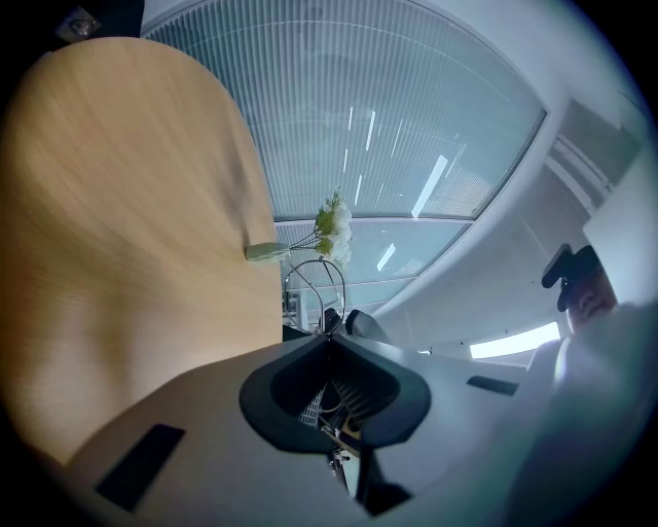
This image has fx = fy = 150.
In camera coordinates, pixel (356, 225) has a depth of 100.6 cm.
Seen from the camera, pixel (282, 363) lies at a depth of 6.7 cm.
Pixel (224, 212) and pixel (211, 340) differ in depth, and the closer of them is pixel (211, 340).
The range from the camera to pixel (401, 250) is 133.6 cm.
